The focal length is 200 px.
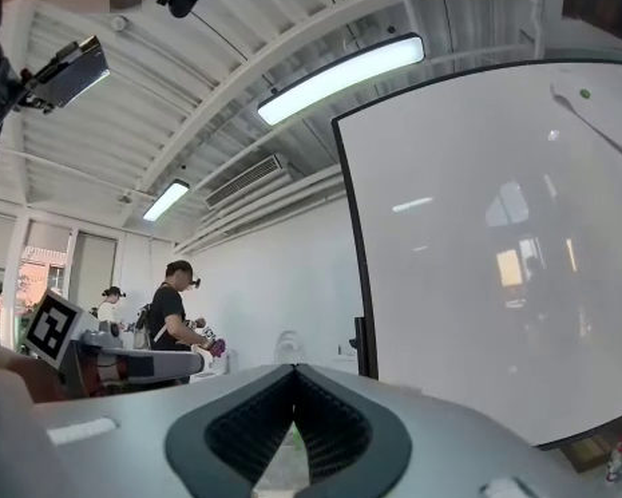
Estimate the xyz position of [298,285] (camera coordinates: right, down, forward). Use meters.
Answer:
(-0.149, 0.460, 2.493)

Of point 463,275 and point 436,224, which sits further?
point 436,224

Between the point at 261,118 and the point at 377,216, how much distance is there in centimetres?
178.1

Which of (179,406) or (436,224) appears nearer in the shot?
(179,406)

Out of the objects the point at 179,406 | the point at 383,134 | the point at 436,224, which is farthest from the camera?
the point at 383,134

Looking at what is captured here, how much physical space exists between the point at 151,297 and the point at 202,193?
2357 mm

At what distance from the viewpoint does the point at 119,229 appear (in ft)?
9.639

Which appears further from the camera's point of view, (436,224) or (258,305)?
(258,305)

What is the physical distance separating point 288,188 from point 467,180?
80.19 inches

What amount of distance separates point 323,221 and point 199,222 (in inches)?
92.52

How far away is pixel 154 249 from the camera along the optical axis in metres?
3.446

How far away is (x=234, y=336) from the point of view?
285.8 centimetres

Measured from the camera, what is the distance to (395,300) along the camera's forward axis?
0.389 meters

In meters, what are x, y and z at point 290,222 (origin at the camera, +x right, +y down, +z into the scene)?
(-0.276, -0.365, 2.790)

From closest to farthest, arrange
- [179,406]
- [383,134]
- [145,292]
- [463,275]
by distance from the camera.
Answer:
[179,406] → [463,275] → [383,134] → [145,292]

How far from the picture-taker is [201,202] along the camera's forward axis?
2875 mm

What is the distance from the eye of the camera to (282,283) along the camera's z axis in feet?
8.612

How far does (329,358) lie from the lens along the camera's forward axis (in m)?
2.066

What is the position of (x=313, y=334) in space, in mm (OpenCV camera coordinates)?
(40, 991, 2237)

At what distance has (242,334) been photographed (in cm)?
278.2

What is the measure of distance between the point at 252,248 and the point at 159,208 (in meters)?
1.456

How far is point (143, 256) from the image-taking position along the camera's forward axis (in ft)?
10.606

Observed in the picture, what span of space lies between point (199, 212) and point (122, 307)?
2.275m
